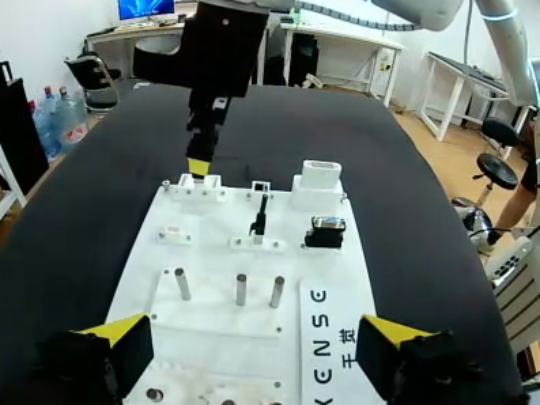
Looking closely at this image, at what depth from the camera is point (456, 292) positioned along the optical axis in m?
0.278

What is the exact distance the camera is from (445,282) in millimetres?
289

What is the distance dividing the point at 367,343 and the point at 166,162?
16.03 inches

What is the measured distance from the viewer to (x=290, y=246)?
0.312 m

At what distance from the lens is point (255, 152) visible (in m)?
0.466

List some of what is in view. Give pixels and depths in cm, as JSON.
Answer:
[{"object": "pegs", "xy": [240, 287], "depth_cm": 22.8}]

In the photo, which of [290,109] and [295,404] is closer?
[295,404]

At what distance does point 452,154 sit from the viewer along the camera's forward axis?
2.197m

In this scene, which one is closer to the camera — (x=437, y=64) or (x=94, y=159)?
(x=94, y=159)

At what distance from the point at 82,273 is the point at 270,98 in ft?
1.904

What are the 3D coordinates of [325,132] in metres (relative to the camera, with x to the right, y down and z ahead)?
(0.112, -0.140, 0.555)

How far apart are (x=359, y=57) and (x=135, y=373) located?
3.097m

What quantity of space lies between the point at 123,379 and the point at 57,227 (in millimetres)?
327

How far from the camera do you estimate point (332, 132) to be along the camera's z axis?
558mm

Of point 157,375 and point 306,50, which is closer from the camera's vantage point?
point 157,375

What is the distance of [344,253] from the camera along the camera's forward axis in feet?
1.020

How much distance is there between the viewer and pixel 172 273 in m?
0.263

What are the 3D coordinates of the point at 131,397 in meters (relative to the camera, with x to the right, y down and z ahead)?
(-0.104, 0.148, 0.161)
